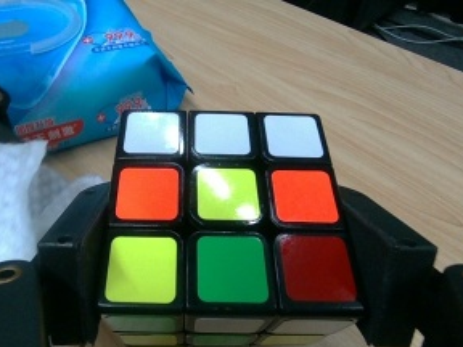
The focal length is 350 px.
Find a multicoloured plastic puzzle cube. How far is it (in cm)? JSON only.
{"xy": [225, 219], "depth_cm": 7.2}
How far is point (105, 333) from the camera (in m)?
0.177
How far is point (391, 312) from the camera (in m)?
0.062
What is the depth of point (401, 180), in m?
0.244
